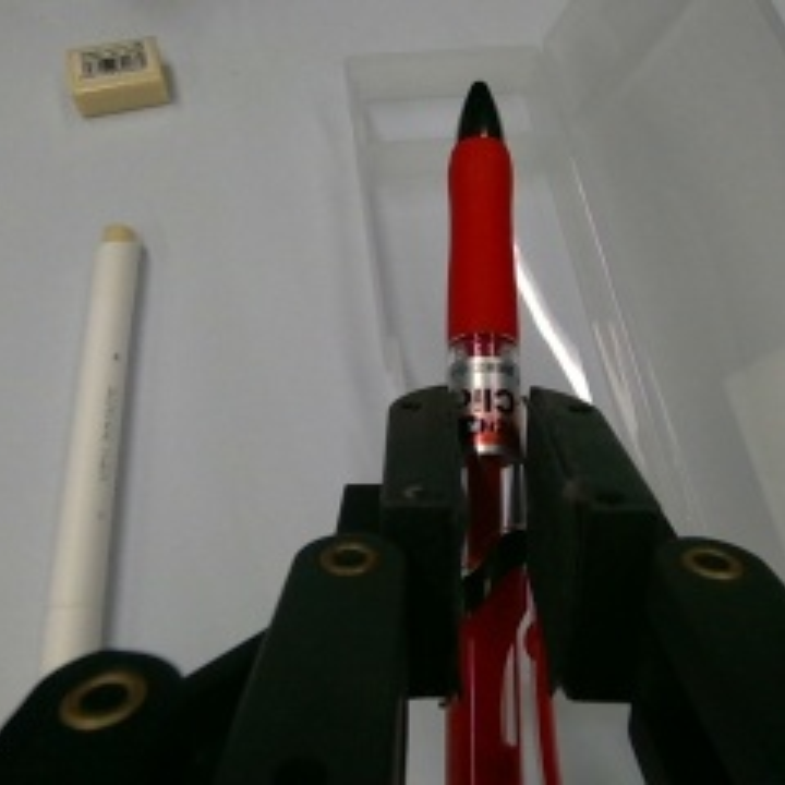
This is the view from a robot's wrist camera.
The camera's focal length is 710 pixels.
the small eraser at 116,80 broader than 0.7 inches
Answer in JSON. Answer: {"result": true}
Which is closer to where the photo was taken from, the small eraser at 116,80 or the white pen at 73,629? Answer in JSON. Answer: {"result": "white pen"}
The red pen at 502,753 is how far from the camera? In inches, please. Answer in JSON. Answer: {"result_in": 3.3}
How long would a straight line from the small eraser at 116,80 to the white pen at 73,629 be? In inches, please. Answer in JSON. Answer: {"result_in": 7.4}
